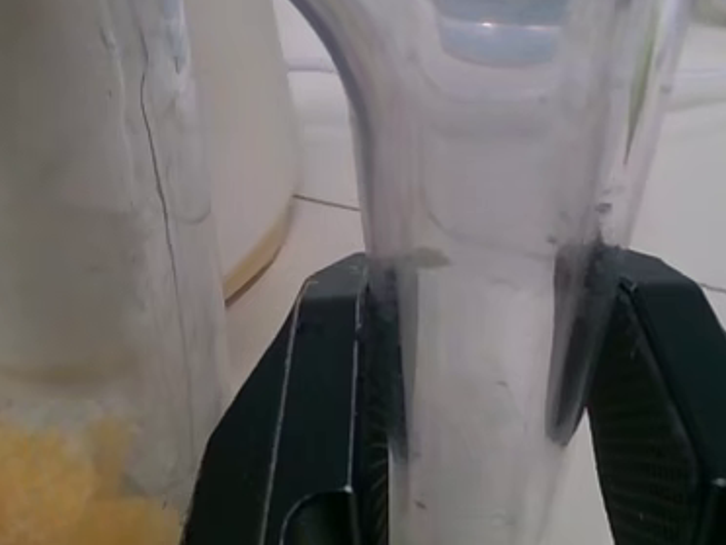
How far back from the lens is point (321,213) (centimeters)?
30.2cm.

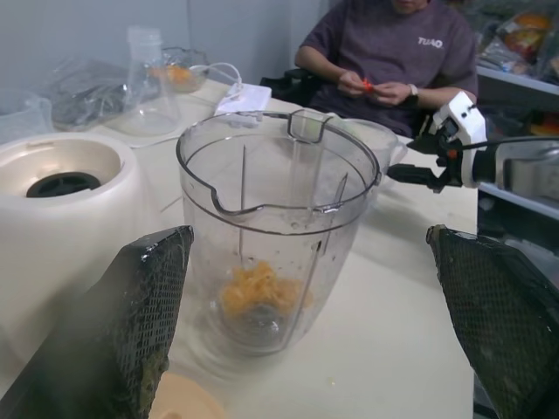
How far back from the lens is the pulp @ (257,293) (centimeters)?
22.6cm.

